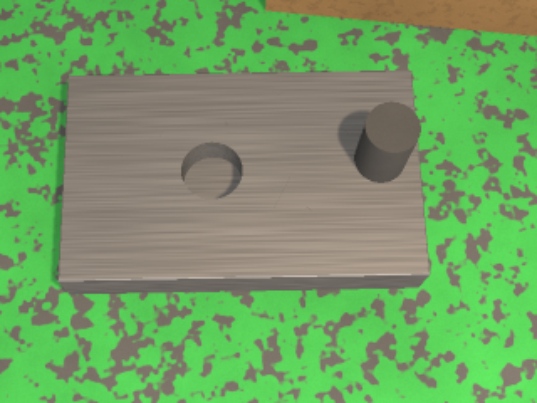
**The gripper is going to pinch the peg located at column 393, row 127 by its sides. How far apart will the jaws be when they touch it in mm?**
22 mm

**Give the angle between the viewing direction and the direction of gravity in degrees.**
21 degrees

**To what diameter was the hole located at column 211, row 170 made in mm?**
27 mm

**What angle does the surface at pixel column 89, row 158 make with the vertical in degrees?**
90 degrees

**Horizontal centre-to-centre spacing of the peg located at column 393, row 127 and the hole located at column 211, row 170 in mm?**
74 mm

